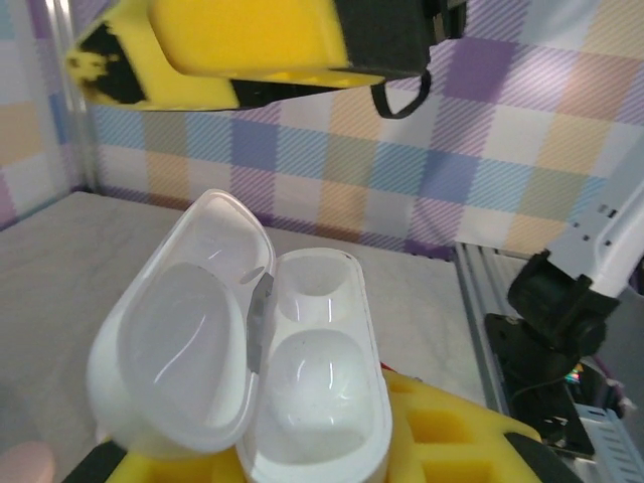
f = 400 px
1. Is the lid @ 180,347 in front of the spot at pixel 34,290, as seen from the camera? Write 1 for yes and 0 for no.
1
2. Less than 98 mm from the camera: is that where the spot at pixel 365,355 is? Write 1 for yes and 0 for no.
1
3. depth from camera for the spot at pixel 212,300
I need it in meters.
0.067
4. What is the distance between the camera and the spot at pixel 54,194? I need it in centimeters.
73.0
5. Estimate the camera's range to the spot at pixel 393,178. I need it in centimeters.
70.8
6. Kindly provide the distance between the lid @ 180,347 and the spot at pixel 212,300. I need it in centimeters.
1.2
